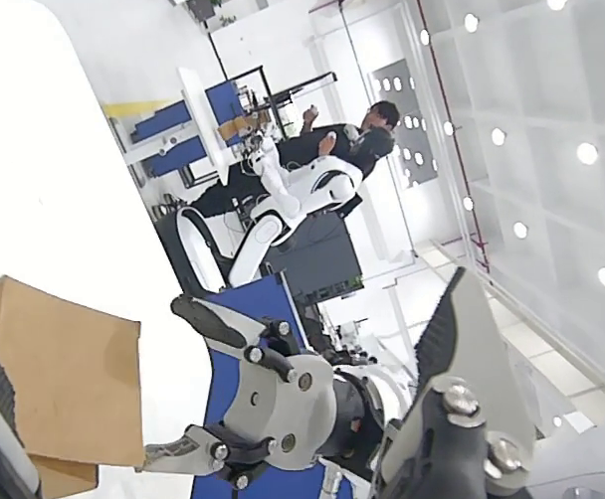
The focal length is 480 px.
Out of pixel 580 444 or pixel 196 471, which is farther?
pixel 580 444

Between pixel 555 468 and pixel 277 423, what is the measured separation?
0.43 meters

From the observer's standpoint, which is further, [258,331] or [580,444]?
[580,444]

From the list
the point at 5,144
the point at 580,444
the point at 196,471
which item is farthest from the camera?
the point at 580,444

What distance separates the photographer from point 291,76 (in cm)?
682.1

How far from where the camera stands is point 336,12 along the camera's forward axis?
22.201 feet

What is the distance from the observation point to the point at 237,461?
0.28m

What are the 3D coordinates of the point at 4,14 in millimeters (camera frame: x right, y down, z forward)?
(-314, -254, 453)

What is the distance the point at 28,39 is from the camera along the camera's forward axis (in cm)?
49.4

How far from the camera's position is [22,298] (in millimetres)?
201

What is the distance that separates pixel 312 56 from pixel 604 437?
271.63 inches

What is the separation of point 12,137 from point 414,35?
24.184 ft

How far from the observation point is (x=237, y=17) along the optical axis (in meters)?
6.60

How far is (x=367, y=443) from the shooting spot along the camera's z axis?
0.33m

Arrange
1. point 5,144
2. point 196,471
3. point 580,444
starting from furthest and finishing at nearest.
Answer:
point 580,444, point 5,144, point 196,471

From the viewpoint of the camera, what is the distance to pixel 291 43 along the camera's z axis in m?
6.74

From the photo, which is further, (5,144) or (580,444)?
(580,444)

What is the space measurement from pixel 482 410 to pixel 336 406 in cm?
24.7

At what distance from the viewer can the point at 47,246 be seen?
15.46 inches

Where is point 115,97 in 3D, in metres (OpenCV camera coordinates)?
(-1.256, -1.043, 3.080)

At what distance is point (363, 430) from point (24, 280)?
0.28 metres

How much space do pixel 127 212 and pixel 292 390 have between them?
0.42m

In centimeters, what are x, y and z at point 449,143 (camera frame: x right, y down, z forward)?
(204.1, -149.5, 722.1)
